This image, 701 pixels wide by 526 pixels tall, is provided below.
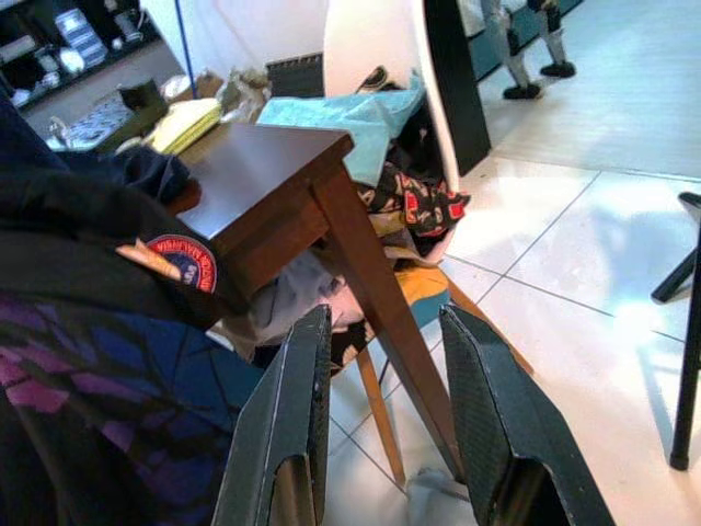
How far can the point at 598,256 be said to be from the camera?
1.120m

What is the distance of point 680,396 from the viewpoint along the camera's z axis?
27.24 inches

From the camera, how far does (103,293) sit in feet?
0.915

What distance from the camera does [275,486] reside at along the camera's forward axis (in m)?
0.064

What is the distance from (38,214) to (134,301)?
8.4 centimetres

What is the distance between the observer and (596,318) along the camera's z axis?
98.6cm

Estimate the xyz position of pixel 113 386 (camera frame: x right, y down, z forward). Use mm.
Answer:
(-140, 77, 262)

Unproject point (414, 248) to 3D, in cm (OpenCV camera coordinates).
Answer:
(9.3, -1.2, 64.1)

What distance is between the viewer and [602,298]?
102.1 cm

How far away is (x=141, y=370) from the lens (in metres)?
0.273

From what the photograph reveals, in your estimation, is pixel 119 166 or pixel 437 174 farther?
pixel 437 174

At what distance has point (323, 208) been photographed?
42.3 centimetres

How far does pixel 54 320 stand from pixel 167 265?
80 millimetres

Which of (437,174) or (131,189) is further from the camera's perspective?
(437,174)

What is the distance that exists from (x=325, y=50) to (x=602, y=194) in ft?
3.022

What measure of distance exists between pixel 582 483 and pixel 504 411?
1.4cm

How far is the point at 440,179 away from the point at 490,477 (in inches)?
24.94

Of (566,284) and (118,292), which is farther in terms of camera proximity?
(566,284)

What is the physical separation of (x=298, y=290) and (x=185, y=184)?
21.6 cm

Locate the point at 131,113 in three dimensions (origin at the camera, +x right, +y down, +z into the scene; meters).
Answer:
(-0.348, -0.228, 0.706)

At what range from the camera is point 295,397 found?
7.5 cm

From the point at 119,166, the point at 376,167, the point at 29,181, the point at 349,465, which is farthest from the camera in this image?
the point at 349,465

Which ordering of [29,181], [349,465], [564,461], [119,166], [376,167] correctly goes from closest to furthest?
[564,461] < [29,181] < [119,166] < [376,167] < [349,465]
